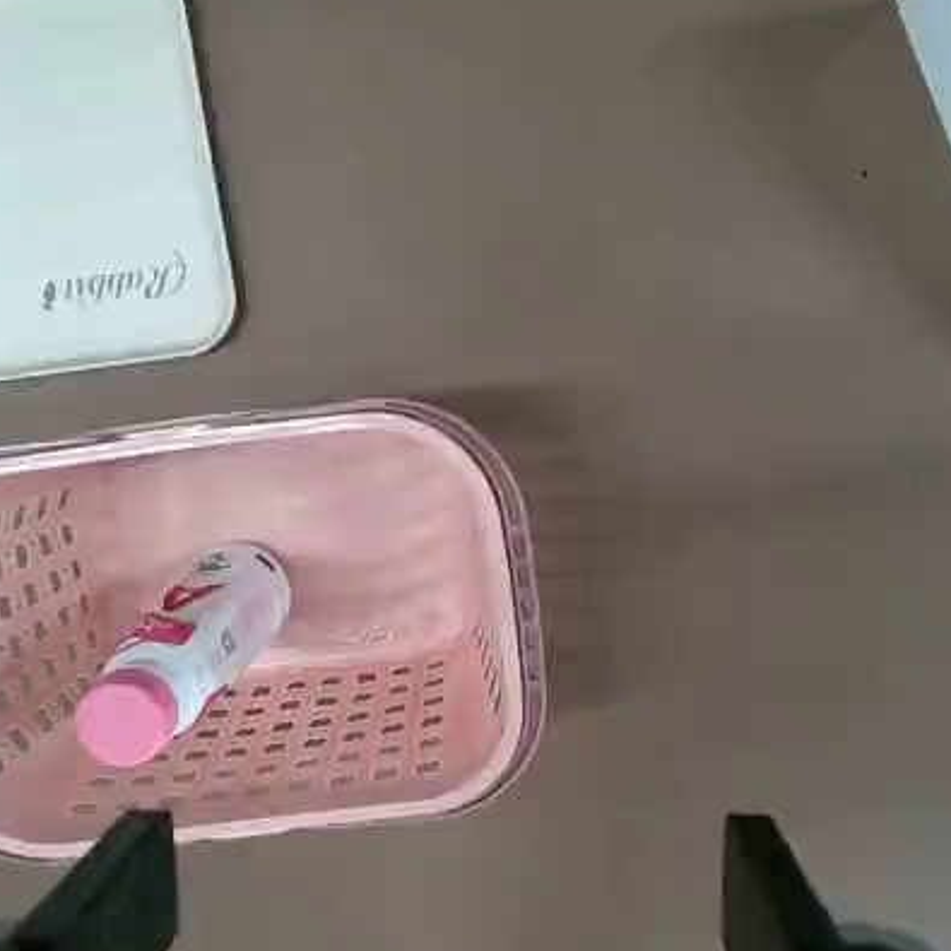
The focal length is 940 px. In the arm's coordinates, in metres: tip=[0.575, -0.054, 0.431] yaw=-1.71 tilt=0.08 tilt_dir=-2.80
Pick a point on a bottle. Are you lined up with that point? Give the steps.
Bottle: pixel (176, 651)
Where the gripper would land: (474, 524)
Offset right in the picture ≈ -0.137 m
Offset up in the picture ≈ -0.059 m
Picture right, in the arm's axes = (cos(yaw), sin(yaw)) = (cos(-1.71), sin(-1.71)) = (-0.139, -0.990)
Picture up, in the arm's axes = (-sin(yaw), cos(yaw)) = (0.990, -0.139)
Move = offset right × picture right + offset up × picture up = -0.137 × (-0.139, -0.990) + (-0.059) × (0.990, -0.139) = (-0.039, 0.144) m
Target = tip + move = (0.575, -0.054) + (-0.039, 0.144) = (0.536, 0.090) m
Distance to move = √((-0.039)² + 0.144²) = 0.149 m
Lined up (within 0.02 m)? 0.149 ≥ 0.02, so no
